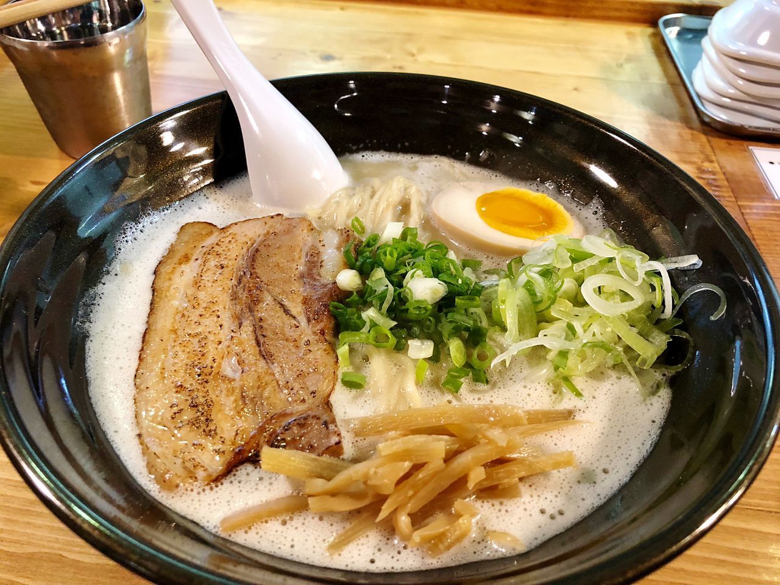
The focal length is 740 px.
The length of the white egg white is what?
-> 2 inches.
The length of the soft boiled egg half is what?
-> 2 inches.
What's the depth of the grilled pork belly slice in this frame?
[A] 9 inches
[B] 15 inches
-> A
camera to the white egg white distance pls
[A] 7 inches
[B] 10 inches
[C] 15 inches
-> B
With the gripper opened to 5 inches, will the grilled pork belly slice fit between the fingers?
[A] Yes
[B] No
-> A
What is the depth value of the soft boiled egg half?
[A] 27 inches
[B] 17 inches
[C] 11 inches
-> C
